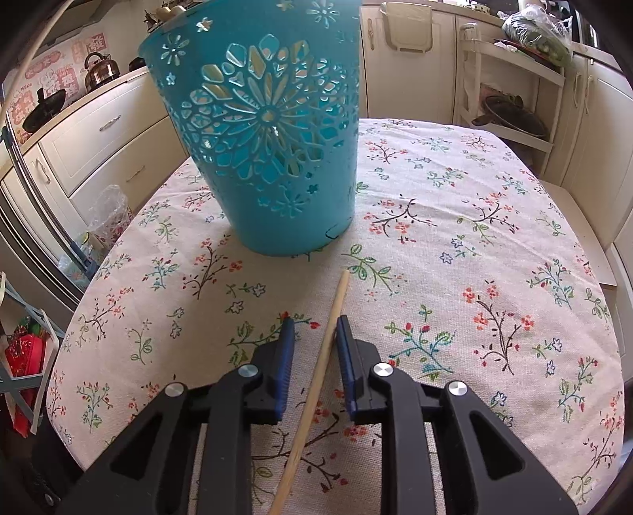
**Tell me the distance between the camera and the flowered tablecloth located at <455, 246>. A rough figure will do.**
6 inches

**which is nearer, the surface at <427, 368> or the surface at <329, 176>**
The surface at <427, 368>

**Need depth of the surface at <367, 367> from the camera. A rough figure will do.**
3 inches

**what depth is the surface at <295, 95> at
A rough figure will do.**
3 inches

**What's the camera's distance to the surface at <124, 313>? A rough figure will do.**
6 inches

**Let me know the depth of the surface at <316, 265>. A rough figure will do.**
6 inches

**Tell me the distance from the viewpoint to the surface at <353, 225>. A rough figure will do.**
7 inches

